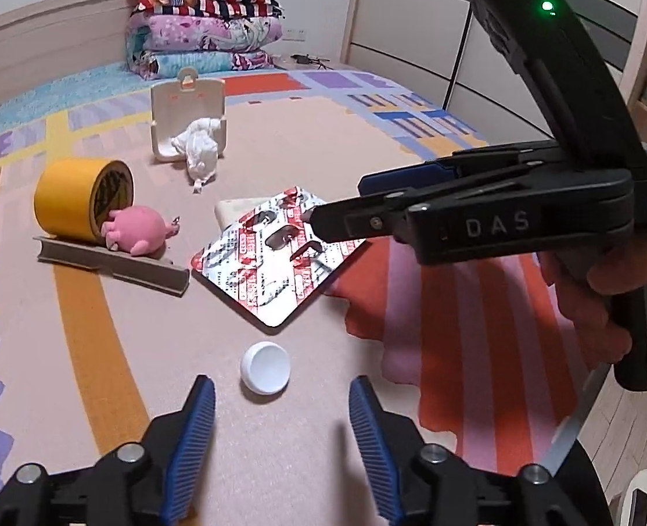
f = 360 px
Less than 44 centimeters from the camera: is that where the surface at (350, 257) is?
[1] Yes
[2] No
[1] Yes
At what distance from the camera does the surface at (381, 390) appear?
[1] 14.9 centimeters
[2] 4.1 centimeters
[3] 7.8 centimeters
[1] 14.9 centimeters
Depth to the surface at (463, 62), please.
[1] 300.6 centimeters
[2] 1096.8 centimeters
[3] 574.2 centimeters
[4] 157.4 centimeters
[4] 157.4 centimeters
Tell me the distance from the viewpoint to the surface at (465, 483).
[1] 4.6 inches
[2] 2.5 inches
[2] 2.5 inches
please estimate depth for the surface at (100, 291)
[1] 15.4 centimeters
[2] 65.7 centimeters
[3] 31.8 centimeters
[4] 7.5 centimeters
[1] 15.4 centimeters
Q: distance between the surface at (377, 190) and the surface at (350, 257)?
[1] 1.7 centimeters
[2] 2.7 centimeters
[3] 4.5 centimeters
[3] 4.5 centimeters
